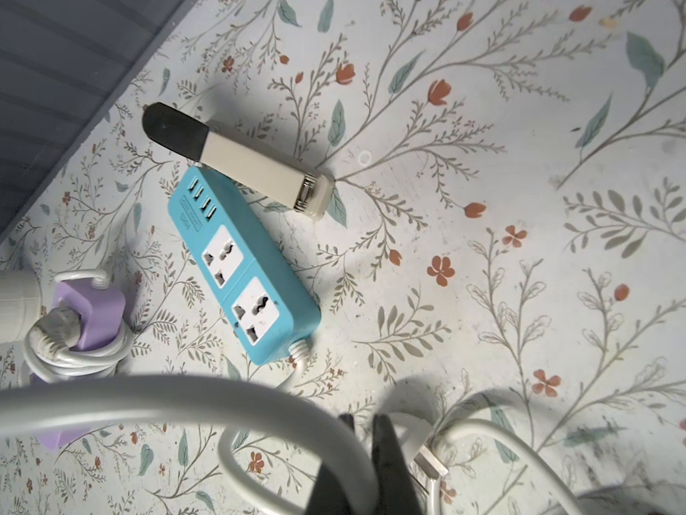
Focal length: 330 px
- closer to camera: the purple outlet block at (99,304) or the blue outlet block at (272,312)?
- Pretty sure it's the blue outlet block.
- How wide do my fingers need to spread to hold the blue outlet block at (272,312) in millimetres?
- Probably around 58 mm.
